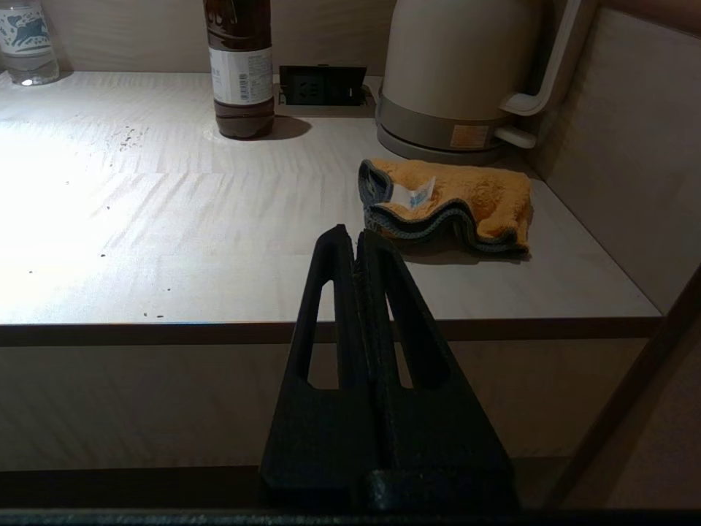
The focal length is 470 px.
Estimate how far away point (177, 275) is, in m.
0.332
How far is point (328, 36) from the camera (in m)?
0.674
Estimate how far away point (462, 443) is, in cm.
7.3
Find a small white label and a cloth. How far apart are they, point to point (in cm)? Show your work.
Small white label: pixel (18, 24), depth ≈ 60.4 cm
Cloth: pixel (424, 198), depth ≈ 36.4 cm
Offset across the image ≈ 53.5 cm
Depth offset = 60.4 − 36.4 = 24.0 cm
Straight-line distance = √(offset across the image² + depth offset²) = √(53.5² + 24.0²) = 58.6 cm
